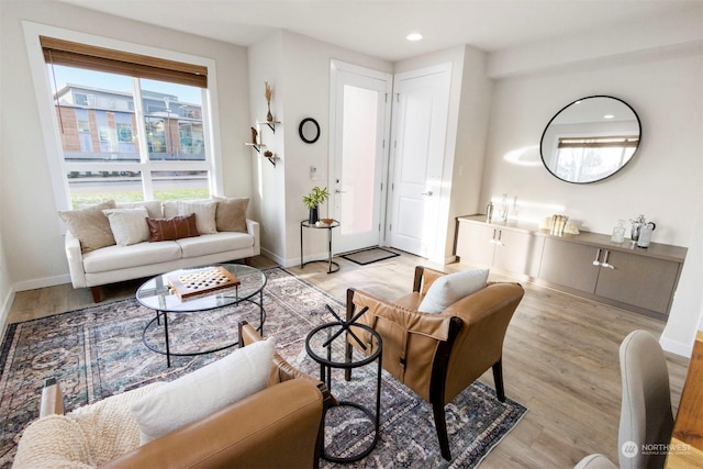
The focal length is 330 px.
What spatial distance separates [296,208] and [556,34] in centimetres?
326

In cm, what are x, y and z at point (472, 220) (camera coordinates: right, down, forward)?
(153, -18, 415)

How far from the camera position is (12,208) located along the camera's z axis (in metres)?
3.05

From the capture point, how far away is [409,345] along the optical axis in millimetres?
1539

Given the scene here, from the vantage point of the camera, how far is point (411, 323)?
1.48m

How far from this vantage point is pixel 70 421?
102 cm

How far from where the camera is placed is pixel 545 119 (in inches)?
151

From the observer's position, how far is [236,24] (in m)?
3.34

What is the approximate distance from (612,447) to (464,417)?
71 cm

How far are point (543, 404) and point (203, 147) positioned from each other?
4.18 metres

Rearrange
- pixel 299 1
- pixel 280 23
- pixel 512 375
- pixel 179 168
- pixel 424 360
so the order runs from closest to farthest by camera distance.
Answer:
1. pixel 424 360
2. pixel 512 375
3. pixel 299 1
4. pixel 280 23
5. pixel 179 168

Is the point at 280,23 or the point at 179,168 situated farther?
the point at 179,168

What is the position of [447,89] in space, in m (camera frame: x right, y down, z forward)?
(1.14, -1.72, 3.90)

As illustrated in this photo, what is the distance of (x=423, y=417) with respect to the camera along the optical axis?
179 cm

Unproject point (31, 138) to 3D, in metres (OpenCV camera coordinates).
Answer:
(-2.96, -0.88, 3.04)

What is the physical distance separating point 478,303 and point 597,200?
3.06 metres

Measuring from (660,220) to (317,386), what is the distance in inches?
152

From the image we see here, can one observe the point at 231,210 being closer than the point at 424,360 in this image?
No

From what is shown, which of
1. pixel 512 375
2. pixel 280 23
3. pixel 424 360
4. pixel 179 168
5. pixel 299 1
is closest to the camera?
pixel 424 360

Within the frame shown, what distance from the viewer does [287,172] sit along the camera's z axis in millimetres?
3791

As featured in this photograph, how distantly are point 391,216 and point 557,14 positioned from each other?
2.90m

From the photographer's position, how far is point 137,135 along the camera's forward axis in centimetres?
361

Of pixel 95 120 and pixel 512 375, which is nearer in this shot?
pixel 512 375
